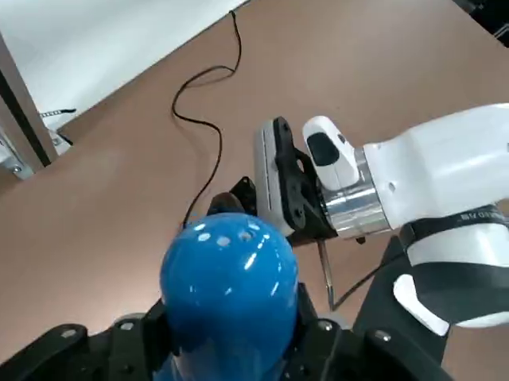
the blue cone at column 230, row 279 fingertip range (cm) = 5.4
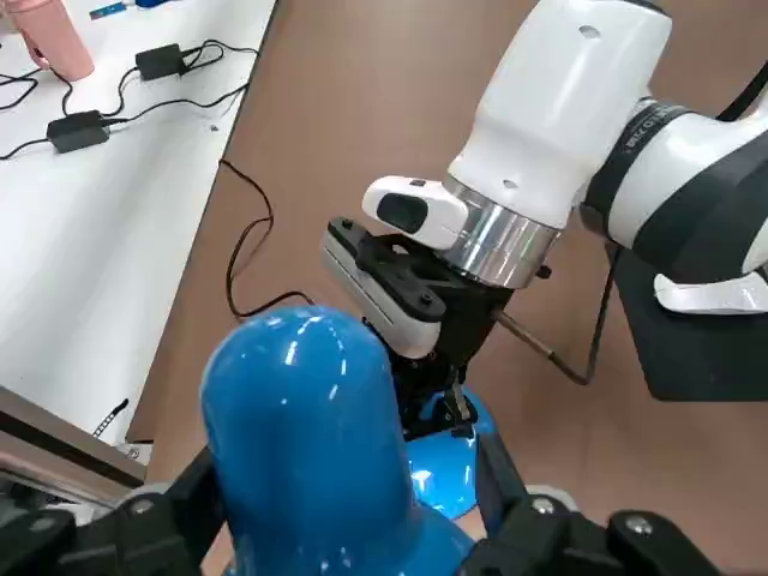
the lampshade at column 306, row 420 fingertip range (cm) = 5.3
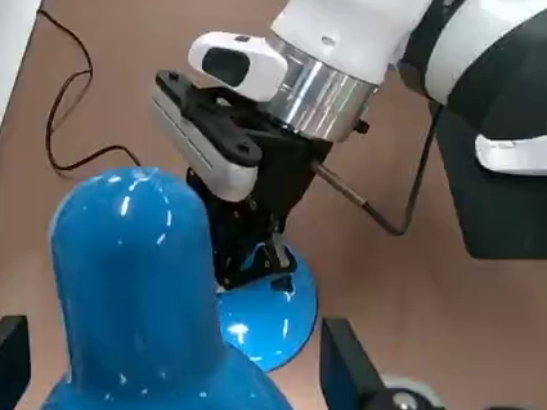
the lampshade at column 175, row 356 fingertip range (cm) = 2.8
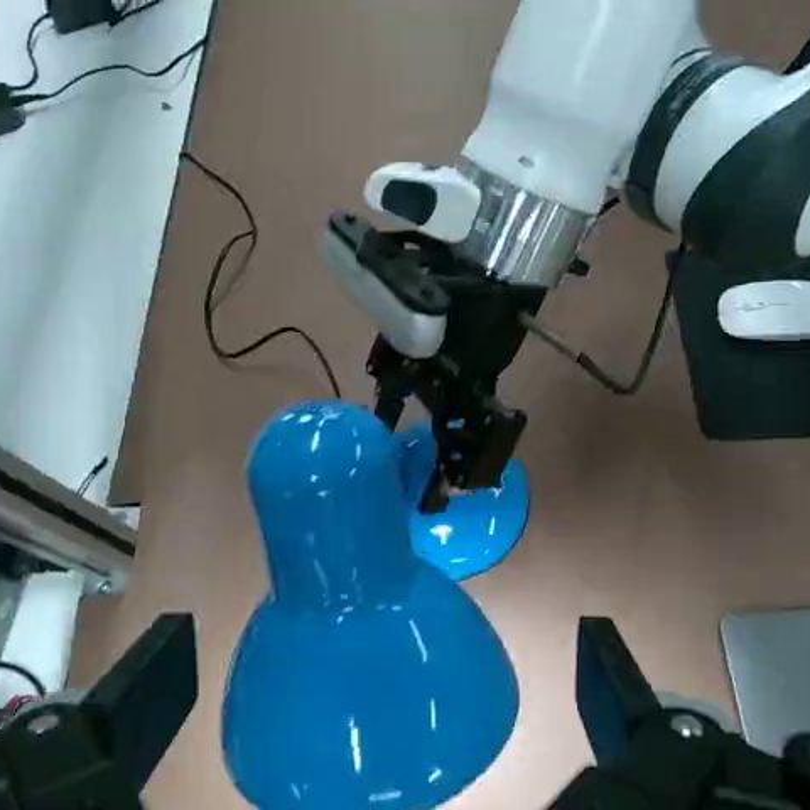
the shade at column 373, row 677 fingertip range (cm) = 6.8
